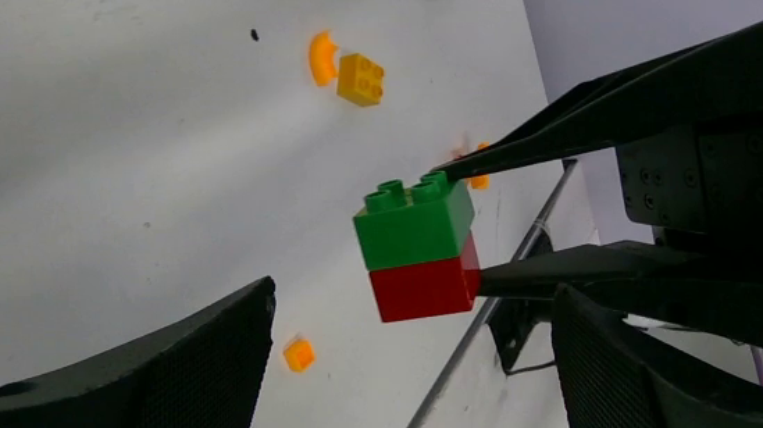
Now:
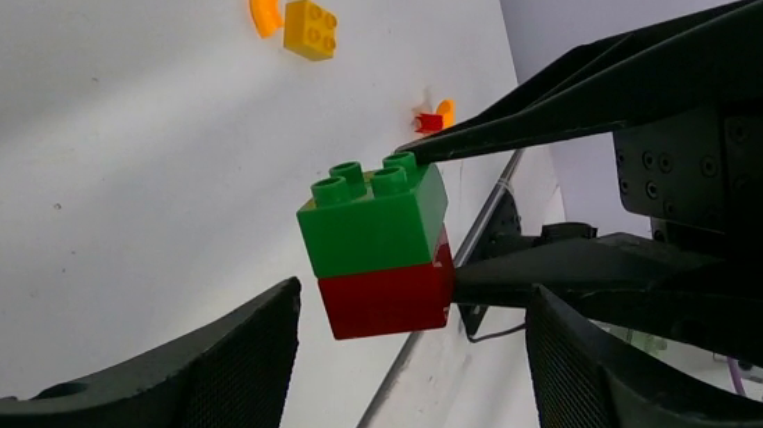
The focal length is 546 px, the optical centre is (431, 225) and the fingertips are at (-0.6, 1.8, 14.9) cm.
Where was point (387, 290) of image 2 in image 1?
[421, 278]
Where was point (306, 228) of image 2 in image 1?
[360, 230]
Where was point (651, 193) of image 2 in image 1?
[648, 204]
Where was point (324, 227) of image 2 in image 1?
[374, 229]
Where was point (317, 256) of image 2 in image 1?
[368, 252]
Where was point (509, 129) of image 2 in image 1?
[522, 150]
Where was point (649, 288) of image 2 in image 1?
[638, 276]
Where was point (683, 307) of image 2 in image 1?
[666, 291]
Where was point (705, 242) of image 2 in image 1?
[691, 242]
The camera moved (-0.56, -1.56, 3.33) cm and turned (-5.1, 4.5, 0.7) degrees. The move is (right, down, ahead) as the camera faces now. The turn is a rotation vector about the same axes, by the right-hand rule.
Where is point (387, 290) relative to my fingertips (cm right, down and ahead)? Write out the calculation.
Same point in image 1: (421, 278)
Lens distortion: small
With the camera's turn undone = (421, 278) rotated by (5.1, -4.5, -0.7) degrees = (378, 230)
Shift in y = 230 - 290 = -60 px
Pixels from centre = 230 - 225 = 5 px
Depth = (focal length * move down - pixels from centre * move ahead) / shift = (546 * (-1.56) - 5 * 3.33) / (-60) = (-851.76 - 16.65) / (-60) = -868.41 / (-60) = 14.5 cm
Right of the camera = (x - centre x) * depth / focal length = (387 - 431) * 14.5 / 546 = -1.2 cm
Down from the camera = (y - centre y) * depth / focal length = (290 - 225) * 14.5 / 546 = 1.7 cm
Offset = (right, down, depth) - fingertips = (-1.2, 1.7, 14.5) - (-0.6, 1.8, 14.9) = (-0.6, -0.1, -0.4) cm
Would closing now pinch that exact spot? yes
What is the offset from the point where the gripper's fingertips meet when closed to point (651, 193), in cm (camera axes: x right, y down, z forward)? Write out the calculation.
Same point in image 1: (648, 204)
Lens distortion: small
With the camera's turn undone = (648, 204) rotated by (5.1, -4.5, -0.7) degrees = (601, 154)
Shift in x = 601 - 651 = -50 px
Pixels from centre = 601 - 431 = 170 px
Depth = (focal length * move right - pixels from centre * move ahead) / shift = (546 * (-0.56) - 170 * 3.33) / (-50) = (-305.76 - 566.1) / (-50) = -871.86 / (-50) = 17.4 cm
Right of the camera = (x - centre x) * depth / focal length = (651 - 431) * 17.4 / 546 = 7.0 cm
Down from the camera = (y - centre y) * depth / focal length = (193 - 225) * 17.4 / 546 = -1.0 cm
Offset = (right, down, depth) - fingertips = (7.0, -1.0, 17.4) - (-0.6, 1.8, 14.9) = (7.6, -2.8, 2.5) cm
Would closing now pinch that exact spot? no
